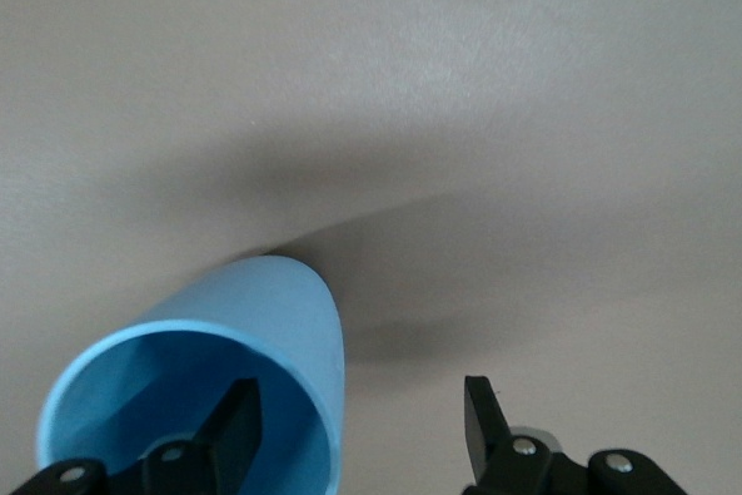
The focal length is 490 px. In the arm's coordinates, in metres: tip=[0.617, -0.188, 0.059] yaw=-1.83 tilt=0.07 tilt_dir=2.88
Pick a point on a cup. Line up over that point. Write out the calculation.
Cup: pixel (284, 325)
Going straight down, the gripper lands at: (369, 318)
Error right in the image ≈ -0.021 m
Error up in the image ≈ 0.033 m
Image right, in the arm's axes = (cos(yaw), sin(yaw)) = (cos(-1.83), sin(-1.83)) = (-0.256, -0.967)
Image up, in the arm's axes = (-sin(yaw), cos(yaw)) = (0.967, -0.256)
Move = error right × image right + error up × image up = -0.021 × (-0.256, -0.967) + 0.033 × (0.967, -0.256) = (0.037, 0.012) m
Target = tip + move = (0.617, -0.188) + (0.037, 0.012) = (0.654, -0.176) m
Length of the move = √(0.037² + 0.012²) = 0.039 m
Lined up before moving (within 0.02 m)? 0.039 ≥ 0.02, so no
